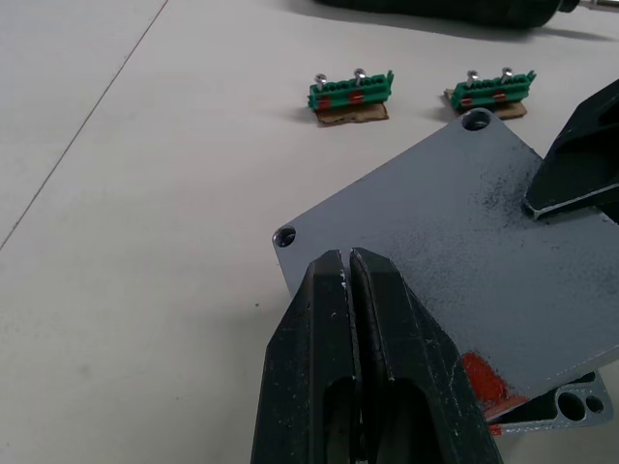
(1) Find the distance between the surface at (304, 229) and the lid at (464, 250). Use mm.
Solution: I get 50 mm.
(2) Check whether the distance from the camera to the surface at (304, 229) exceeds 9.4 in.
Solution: no
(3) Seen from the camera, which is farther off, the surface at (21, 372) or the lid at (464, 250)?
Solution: The farther one is the surface at (21, 372).
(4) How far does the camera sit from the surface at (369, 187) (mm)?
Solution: 124 mm, roughly.
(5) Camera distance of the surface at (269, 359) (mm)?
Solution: About 64 mm from the camera.
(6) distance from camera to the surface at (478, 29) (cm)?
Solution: Somewhere near 26.9 cm.
